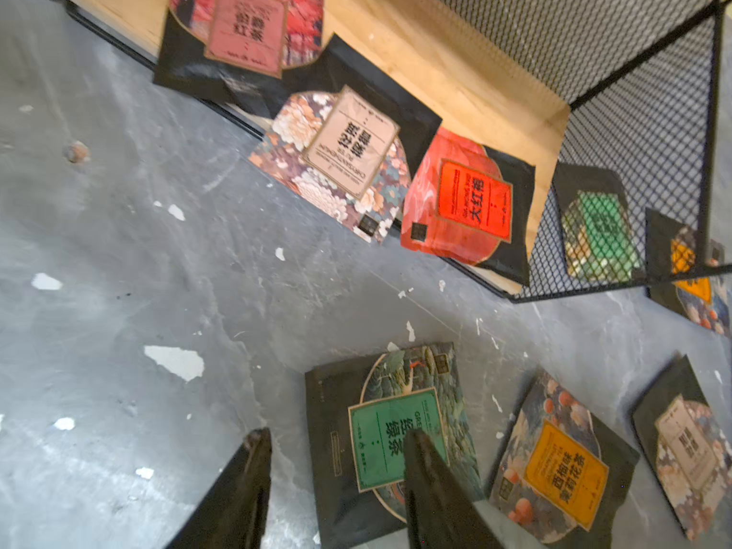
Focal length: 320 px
How much further along its pointing direction must the tool tip go to reach the level of the green-label tea bag located at (x=380, y=432)? A rough figure will do. Reply in plain English.
Approx. 0.05 m.
In the photo, does the green-label tea bag located at (x=380, y=432) appear to the left of the hand? Yes or no?
No
